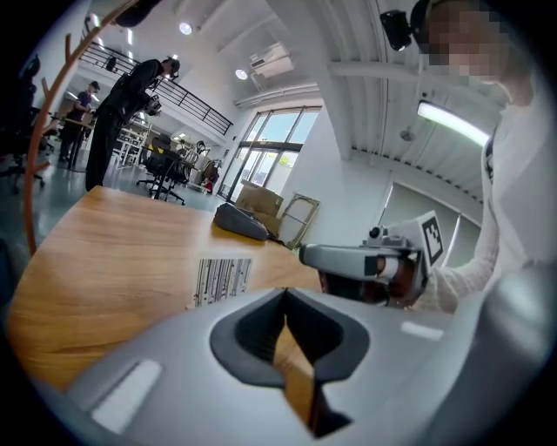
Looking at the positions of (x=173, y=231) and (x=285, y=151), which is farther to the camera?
(x=285, y=151)

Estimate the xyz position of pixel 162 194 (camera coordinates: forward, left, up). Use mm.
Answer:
(2008, 2309, 548)

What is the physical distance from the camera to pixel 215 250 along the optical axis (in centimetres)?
43.4

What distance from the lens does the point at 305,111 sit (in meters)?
3.81

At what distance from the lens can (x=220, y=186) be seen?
5221 millimetres

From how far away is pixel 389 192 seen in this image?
2.23 meters

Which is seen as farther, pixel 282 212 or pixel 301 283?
pixel 282 212

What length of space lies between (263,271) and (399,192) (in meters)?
3.22

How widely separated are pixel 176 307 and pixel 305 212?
2927mm

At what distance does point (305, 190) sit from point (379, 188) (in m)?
1.67

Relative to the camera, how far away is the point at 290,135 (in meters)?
3.92

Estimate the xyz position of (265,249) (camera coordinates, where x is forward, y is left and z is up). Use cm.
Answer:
(68.4, 8.6, -14.2)

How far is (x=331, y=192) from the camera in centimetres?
281.9

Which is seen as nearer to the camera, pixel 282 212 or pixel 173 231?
pixel 173 231

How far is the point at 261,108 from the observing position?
184.06 inches

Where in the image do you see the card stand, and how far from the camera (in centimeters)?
(221, 280), 16.7 centimeters

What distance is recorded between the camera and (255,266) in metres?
0.46

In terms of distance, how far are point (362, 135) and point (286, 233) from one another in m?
2.61
